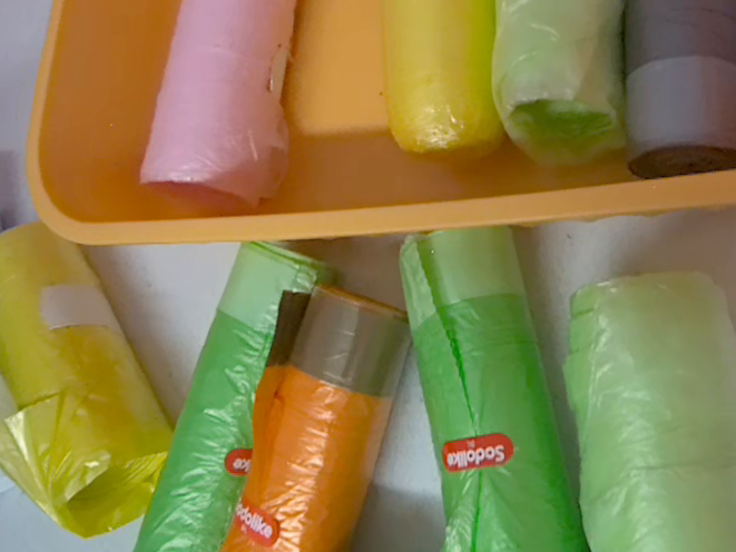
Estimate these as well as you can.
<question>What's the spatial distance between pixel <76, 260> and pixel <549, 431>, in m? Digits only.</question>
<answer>0.257</answer>
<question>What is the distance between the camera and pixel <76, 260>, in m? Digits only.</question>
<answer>0.401</answer>
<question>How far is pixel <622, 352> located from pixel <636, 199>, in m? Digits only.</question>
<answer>0.044</answer>
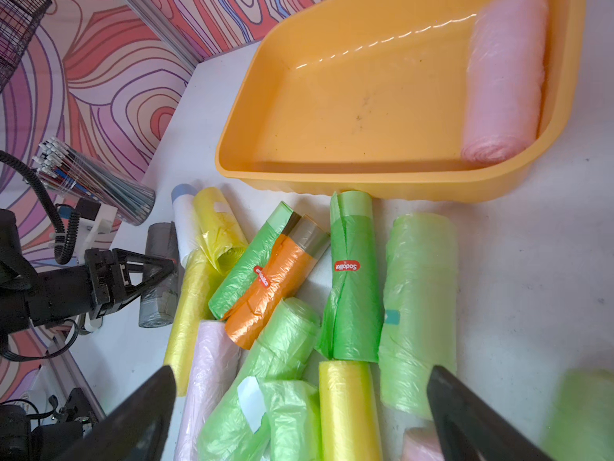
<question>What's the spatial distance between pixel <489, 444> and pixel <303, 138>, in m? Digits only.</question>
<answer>0.369</answer>
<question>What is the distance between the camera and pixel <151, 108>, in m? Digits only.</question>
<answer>0.681</answer>
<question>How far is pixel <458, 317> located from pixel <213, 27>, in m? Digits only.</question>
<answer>0.752</answer>
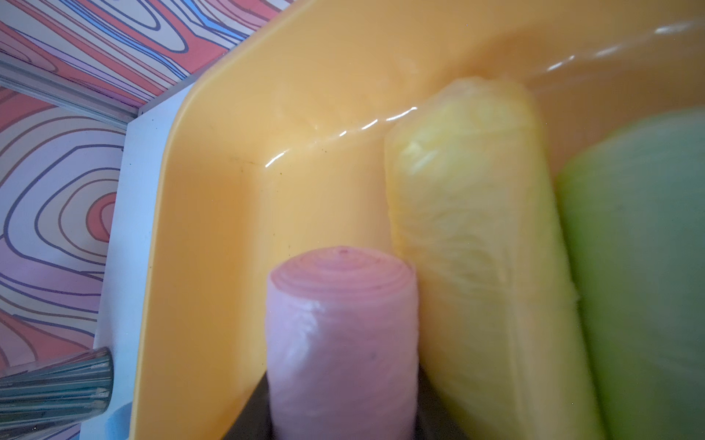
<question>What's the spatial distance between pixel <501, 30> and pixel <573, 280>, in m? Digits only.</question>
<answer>0.089</answer>
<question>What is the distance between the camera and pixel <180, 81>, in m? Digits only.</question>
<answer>0.380</answer>
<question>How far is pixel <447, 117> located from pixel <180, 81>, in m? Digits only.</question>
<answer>0.447</answer>
